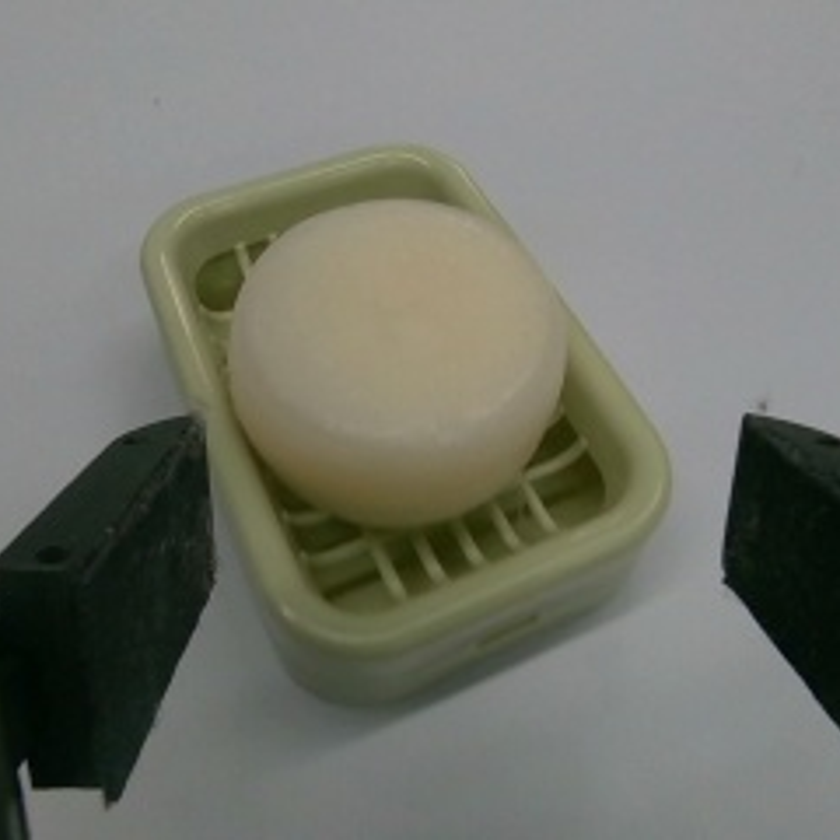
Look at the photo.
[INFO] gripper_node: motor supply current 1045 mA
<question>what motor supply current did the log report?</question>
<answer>The log reported 1045 mA.</answer>
<question>Depth estimate for the soap dish @ <624, 509>, please.</question>
<answer>The soap dish @ <624, 509> sits about 14.5 cm away.</answer>
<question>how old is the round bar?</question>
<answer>I can't tell its age from a photo.</answer>
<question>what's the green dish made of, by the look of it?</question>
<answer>It looks like molded plastic.</answer>
<question>How far apart are the round cream-white bar @ <400, 358> and the soap dish @ <624, 509> in real space, point to point?</question>
<answer>Roughly 5.2 cm in a straight line.</answer>
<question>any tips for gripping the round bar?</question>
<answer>Grip gently, it may be slippery.</answer>
